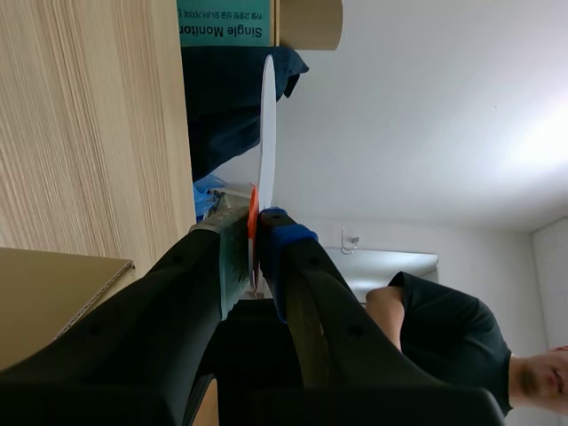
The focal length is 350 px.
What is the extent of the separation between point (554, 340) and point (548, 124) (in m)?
1.502

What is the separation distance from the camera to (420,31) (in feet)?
3.441

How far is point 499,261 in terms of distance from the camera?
2.361m

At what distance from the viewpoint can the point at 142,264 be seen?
14.61 inches

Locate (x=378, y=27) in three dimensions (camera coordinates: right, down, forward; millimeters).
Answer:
(273, -563, 1056)

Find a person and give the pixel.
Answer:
(444, 343)

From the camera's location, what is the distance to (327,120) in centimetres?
151.2

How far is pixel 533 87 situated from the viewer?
3.868ft

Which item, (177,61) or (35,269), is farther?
(177,61)

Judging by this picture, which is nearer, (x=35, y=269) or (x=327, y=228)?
(x=35, y=269)

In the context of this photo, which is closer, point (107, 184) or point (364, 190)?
point (107, 184)

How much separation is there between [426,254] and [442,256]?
0.108 meters

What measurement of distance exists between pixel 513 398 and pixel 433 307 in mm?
286

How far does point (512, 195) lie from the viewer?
190.8 centimetres

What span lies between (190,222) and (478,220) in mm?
2265

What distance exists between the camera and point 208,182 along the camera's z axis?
2101 millimetres

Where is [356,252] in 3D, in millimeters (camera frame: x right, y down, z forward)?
(492, 306, 2569)

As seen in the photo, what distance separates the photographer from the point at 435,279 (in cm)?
244.4
